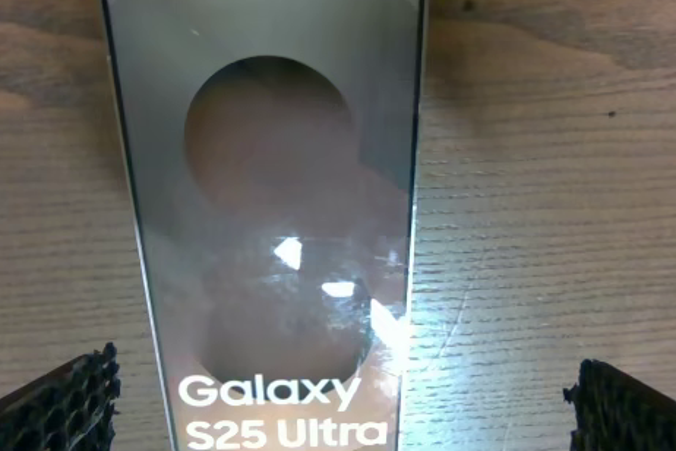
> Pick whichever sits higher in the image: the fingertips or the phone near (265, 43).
In the image, the phone near (265, 43) appears higher than the fingertips.
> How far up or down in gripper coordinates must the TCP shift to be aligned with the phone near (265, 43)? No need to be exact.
You'd move 6 cm up.
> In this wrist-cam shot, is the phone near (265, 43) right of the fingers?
No
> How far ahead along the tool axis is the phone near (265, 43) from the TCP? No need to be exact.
Around 5 cm forward.
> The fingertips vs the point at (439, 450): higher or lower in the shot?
In the shot, the fingertips appear higher than the point at (439, 450).
